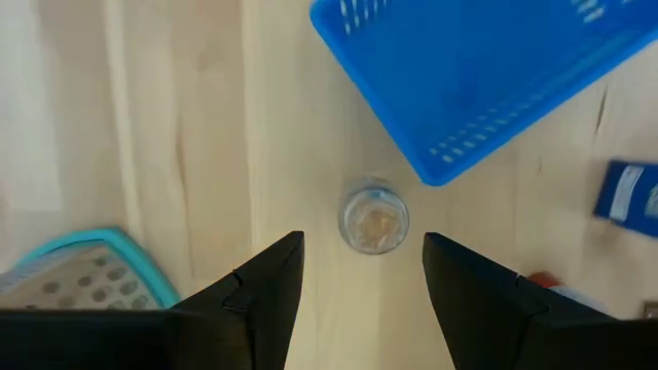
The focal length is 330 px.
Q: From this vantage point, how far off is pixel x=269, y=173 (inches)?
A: Approximately 9.3 inches.
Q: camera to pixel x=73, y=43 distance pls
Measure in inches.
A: Approximately 9.0 inches.
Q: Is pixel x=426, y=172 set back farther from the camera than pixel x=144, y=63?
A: No.
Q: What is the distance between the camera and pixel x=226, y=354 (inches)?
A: Approximately 1.9 inches.
